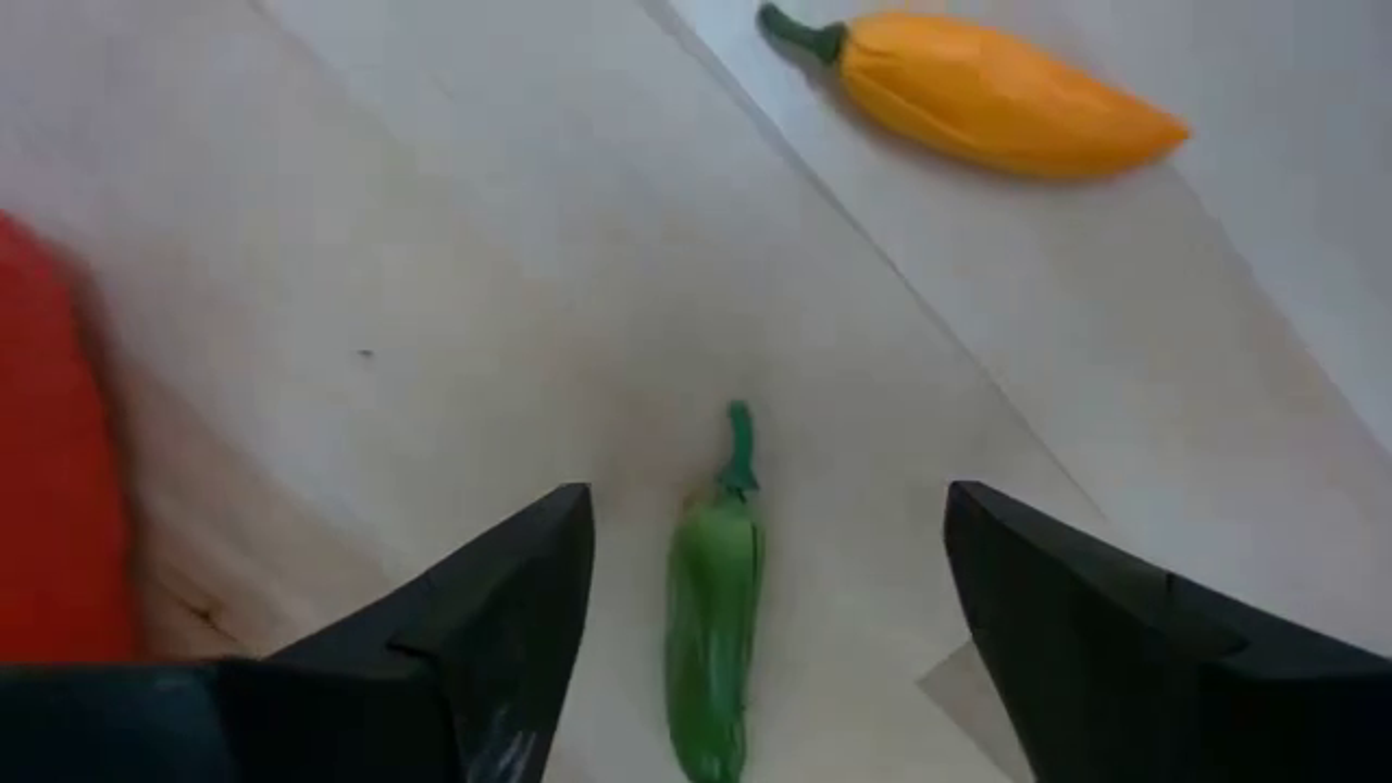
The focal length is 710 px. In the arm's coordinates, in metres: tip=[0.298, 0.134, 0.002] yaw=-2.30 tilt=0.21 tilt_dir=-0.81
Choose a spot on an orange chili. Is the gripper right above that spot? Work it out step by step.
Orange chili: pixel (1001, 94)
Spot straight below the gripper: (767, 503)
Error right in the picture ≈ 0.030 m
Error up in the picture ≈ 0.062 m
Picture right, in the arm's axes = (cos(yaw), sin(yaw)) = (cos(-2.30), sin(-2.30)) = (-0.666, -0.746)
Picture up, in the arm's axes = (-sin(yaw), cos(yaw)) = (0.746, -0.666)
Move = error right × picture right + error up × picture up = 0.030 × (-0.666, -0.746) + 0.062 × (0.746, -0.666) = (0.026, -0.064) m
Target = tip + move = (0.298, 0.134) + (0.026, -0.064) = (0.324, 0.070) m
Distance to move = √(0.026² + (-0.064)²) = 0.069 m
Lined up (within 0.02 m)? 0.069 ≥ 0.02, so no
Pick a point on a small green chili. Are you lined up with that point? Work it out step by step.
Small green chili: pixel (716, 599)
Spot straight below the gripper: (767, 503)
Error right in the picture ≈ -0.009 m
Error up in the picture ≈ -0.013 m
Picture right, in the arm's axes = (cos(yaw), sin(yaw)) = (cos(-2.30), sin(-2.30)) = (-0.666, -0.746)
Picture up, in the arm's axes = (-sin(yaw), cos(yaw)) = (0.746, -0.666)
Move = error right × picture right + error up × picture up = -0.009 × (-0.666, -0.746) + (-0.013) × (0.746, -0.666) = (-0.004, 0.015) m
Target = tip + move = (0.298, 0.134) + (-0.004, 0.015) = (0.294, 0.149) m
Distance to move = √((-0.004)² + 0.015²) = 0.016 m
Lined up (within 0.02 m)? 0.016 < 0.02, so yes
